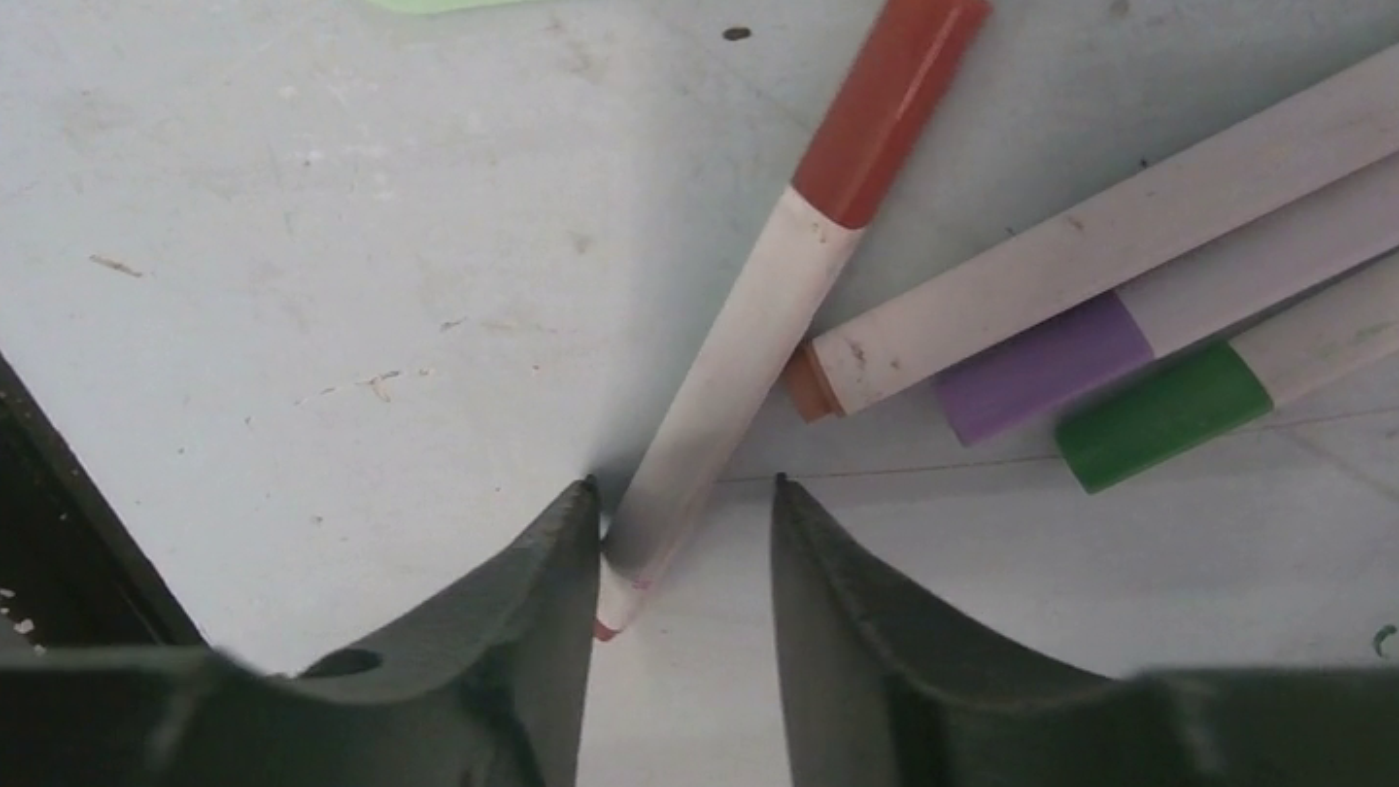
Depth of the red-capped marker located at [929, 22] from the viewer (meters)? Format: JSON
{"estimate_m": 0.099}
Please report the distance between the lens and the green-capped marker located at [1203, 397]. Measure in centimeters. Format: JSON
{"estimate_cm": 13.1}
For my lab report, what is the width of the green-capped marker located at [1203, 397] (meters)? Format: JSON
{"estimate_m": 0.013}
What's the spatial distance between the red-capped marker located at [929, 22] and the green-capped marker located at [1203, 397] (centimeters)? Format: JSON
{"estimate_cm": 7.6}
